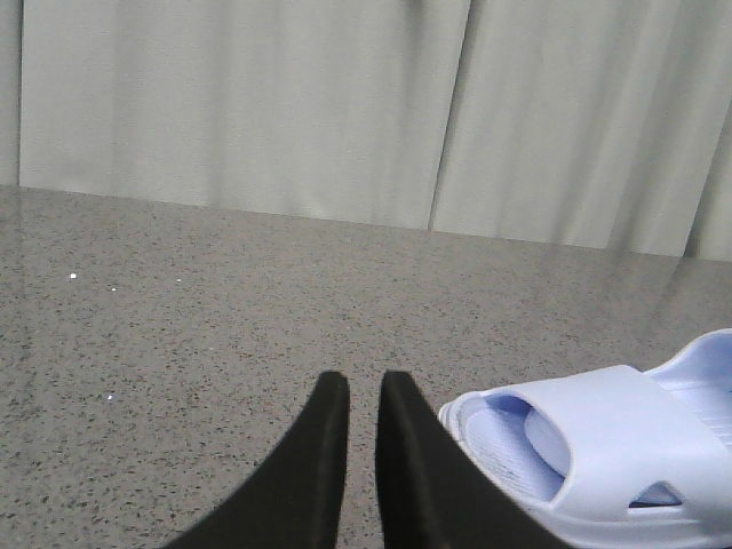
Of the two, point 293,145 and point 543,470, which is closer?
point 543,470

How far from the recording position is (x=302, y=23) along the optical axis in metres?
0.58

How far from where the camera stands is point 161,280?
16.98 inches

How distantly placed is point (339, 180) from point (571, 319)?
0.29 metres

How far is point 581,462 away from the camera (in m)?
0.24

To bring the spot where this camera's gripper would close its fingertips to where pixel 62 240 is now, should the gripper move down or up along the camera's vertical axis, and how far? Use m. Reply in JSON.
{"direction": "up", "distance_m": 0.042}

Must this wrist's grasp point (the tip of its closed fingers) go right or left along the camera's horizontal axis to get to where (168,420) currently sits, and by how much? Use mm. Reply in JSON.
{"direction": "left", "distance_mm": 101}

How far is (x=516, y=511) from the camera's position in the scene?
7.0cm

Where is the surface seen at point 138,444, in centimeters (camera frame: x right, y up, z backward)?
(-10.9, -9.2, -27.3)

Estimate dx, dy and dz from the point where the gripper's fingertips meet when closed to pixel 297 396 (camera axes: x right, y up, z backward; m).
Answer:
(-0.040, -0.052, -0.214)

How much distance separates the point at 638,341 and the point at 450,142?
29.4 centimetres

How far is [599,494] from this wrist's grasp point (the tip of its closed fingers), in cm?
16.6

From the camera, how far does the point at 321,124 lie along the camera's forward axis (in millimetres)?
615

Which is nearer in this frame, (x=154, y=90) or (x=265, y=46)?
(x=154, y=90)

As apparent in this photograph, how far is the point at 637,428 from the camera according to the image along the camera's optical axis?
24.8cm

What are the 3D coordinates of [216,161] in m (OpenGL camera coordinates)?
(-0.162, 0.097, -0.609)

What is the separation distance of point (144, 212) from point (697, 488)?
0.50m

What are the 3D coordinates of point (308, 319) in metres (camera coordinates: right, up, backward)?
(-0.044, -0.051, -0.418)

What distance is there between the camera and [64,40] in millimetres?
511

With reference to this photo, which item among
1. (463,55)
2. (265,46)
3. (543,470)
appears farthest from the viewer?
(463,55)

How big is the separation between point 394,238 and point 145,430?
1.275 feet

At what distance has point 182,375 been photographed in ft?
1.08

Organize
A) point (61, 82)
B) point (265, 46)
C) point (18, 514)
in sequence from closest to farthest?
point (18, 514) < point (61, 82) < point (265, 46)

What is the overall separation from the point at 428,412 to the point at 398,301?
38.2 cm

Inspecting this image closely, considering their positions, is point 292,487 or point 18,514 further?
point 18,514

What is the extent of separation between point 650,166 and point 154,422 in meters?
0.70

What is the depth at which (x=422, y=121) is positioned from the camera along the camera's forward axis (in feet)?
2.08
